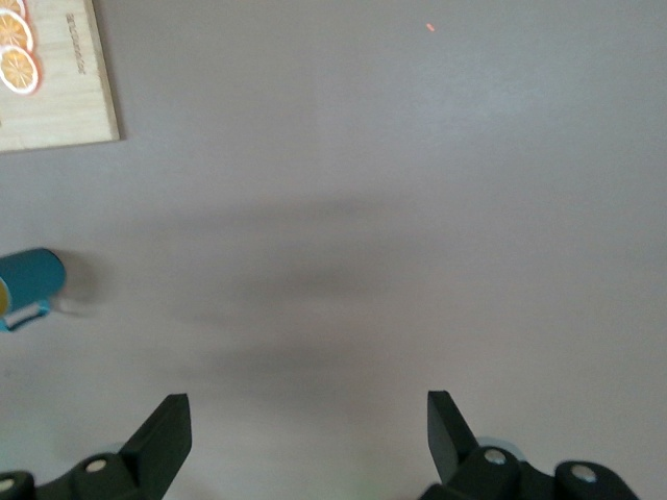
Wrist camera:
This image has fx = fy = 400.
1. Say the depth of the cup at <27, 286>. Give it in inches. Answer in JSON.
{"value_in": 21}
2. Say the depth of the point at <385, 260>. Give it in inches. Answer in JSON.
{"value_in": 21}
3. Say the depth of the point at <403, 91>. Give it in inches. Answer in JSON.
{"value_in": 19}
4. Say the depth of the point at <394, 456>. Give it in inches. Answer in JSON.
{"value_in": 24}
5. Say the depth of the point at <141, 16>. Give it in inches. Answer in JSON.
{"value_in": 20}
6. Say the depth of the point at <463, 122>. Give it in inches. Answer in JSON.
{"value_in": 19}
